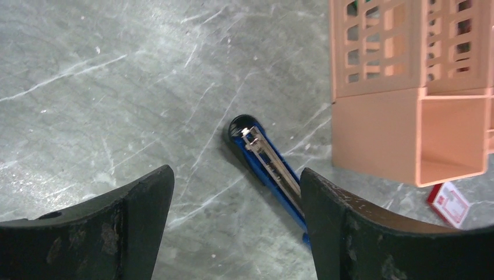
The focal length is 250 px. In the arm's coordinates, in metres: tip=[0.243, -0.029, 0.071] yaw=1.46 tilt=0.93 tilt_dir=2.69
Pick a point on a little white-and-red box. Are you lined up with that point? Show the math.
Little white-and-red box: at (451, 203)
Where the gripper would land if it went straight down: (207, 159)
Offset right in the picture: about 0.315 m
Offset up in the picture: about -0.064 m
Picture right, in the arm's axes = (cos(yaw), sin(yaw)) = (cos(1.46), sin(1.46)) = (0.111, 0.994)
Picture up, in the arm's axes = (-sin(yaw), cos(yaw)) = (-0.994, 0.111)
Move = offset right * picture right + offset up * picture up = 0.315 * (0.111, 0.994) + (-0.064) * (-0.994, 0.111) = (0.099, 0.306) m
Target = tip + move = (0.243, -0.029) + (0.099, 0.306) = (0.342, 0.277) m
Length of the move = sqrt(0.099^2 + 0.306^2) = 0.322 m
Lined up (within 0.02 m)? 0.322 >= 0.02, so no
